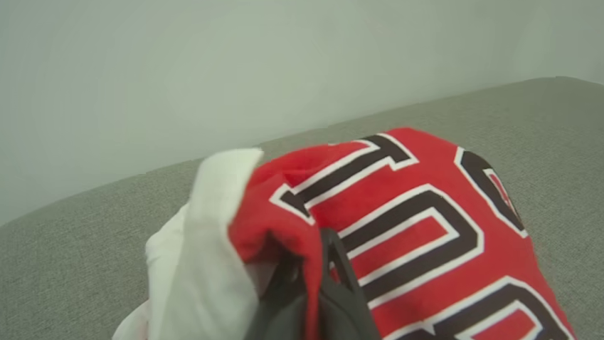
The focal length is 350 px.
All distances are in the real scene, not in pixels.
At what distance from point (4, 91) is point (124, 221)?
18.4 cm

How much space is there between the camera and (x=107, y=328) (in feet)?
0.593

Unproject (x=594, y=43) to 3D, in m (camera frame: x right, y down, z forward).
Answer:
(0.557, -0.244, 0.659)

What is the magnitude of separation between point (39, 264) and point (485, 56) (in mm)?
606

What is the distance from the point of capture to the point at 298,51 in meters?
0.429

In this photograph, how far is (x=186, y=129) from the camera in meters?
0.417

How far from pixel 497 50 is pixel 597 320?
488mm

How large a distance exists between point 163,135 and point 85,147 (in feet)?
0.247

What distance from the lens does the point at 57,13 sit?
0.318 m

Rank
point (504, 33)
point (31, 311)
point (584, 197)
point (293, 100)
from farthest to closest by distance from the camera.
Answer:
point (504, 33), point (293, 100), point (584, 197), point (31, 311)

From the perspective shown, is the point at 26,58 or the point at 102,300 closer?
the point at 102,300

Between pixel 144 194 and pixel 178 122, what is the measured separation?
0.494ft

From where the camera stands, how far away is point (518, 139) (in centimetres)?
36.7

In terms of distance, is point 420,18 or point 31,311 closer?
point 31,311

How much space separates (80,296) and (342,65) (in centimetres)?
37.8

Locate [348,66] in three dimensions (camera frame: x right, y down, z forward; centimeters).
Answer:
(6.0, -12.9, 46.7)

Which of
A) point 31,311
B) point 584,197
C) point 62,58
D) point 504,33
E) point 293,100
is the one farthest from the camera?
point 504,33

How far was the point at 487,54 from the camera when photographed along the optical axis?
55.6 cm

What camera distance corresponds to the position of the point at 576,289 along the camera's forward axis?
19.7cm

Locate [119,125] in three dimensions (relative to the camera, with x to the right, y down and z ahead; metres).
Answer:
(-0.186, -0.044, 0.384)

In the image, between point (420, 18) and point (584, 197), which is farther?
point (420, 18)

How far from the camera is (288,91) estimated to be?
0.449m

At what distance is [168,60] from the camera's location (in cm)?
37.5
